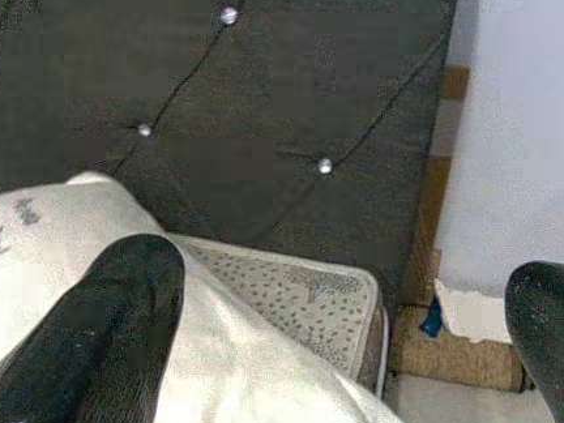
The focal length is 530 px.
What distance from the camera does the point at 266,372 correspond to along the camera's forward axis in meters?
0.400

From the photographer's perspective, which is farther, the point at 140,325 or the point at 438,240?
the point at 438,240

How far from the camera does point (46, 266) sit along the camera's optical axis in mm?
488

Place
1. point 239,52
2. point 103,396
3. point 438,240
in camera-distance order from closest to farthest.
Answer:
1. point 103,396
2. point 239,52
3. point 438,240

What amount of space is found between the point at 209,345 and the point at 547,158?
83.9cm

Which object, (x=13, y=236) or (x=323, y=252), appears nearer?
(x=13, y=236)

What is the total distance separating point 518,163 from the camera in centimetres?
101.3

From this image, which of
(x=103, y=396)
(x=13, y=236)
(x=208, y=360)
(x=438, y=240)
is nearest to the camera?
(x=103, y=396)

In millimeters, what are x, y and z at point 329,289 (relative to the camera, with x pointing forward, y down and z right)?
(737, 110, 67)

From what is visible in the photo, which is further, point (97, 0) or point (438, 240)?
point (438, 240)

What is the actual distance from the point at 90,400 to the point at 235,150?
0.686 metres

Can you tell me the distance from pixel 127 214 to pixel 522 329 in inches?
22.59

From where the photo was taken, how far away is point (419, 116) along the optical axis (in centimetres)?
64.1

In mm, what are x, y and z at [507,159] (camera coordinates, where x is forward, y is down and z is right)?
(1016, -101, 441)

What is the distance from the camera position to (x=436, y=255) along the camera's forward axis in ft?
3.746

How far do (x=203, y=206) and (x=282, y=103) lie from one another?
20.7 centimetres

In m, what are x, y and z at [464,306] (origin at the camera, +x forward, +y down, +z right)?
(1.132, 0.209, 0.400)

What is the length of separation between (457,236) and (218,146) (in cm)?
61.0

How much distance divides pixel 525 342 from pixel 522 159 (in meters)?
1.016

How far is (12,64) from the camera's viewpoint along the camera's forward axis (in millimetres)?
770

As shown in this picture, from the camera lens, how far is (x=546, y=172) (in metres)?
1.008

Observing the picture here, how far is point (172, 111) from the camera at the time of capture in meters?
0.738

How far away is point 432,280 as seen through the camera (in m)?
1.157
